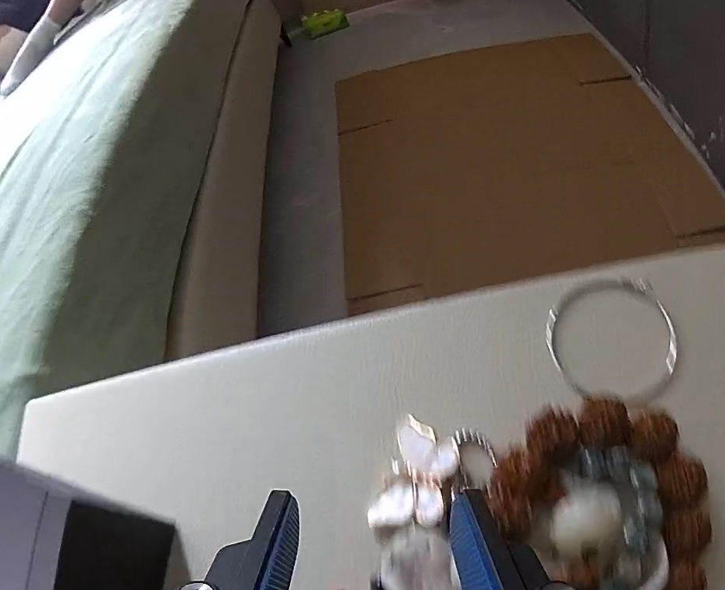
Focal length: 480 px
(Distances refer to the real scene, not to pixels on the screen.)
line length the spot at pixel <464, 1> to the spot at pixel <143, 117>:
112.0 centimetres.
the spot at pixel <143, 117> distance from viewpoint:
48.5 centimetres.
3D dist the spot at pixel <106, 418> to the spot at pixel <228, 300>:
37.1 centimetres.
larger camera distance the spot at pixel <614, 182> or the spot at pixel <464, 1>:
The spot at pixel <464, 1>.
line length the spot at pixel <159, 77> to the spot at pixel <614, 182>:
70.5 centimetres.
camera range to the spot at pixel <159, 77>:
53.8 centimetres.
